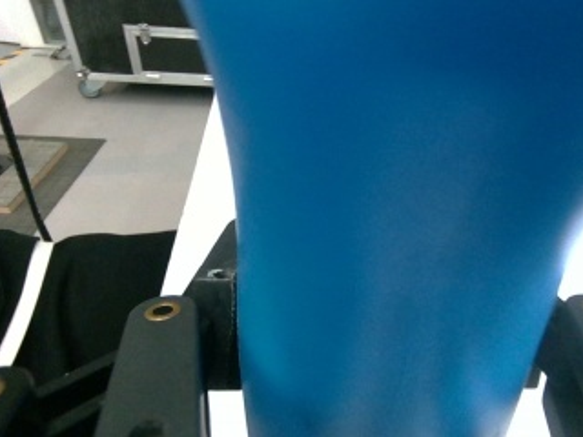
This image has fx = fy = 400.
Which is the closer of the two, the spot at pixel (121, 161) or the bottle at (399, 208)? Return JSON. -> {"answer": "bottle at (399, 208)"}
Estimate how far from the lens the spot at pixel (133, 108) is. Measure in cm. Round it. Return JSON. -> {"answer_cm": 202}
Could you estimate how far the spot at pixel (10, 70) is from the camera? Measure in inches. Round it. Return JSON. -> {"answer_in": 93}
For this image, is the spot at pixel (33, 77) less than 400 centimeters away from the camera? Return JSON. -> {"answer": true}
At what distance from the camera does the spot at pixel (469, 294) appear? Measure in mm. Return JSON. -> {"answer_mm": 55}
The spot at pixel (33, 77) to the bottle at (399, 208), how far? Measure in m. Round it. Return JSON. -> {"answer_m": 2.78}
